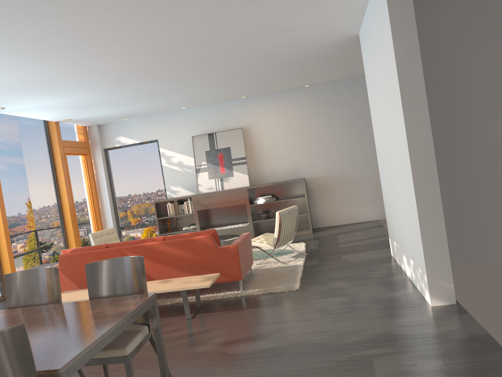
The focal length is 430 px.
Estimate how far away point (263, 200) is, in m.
9.459
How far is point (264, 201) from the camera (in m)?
9.460
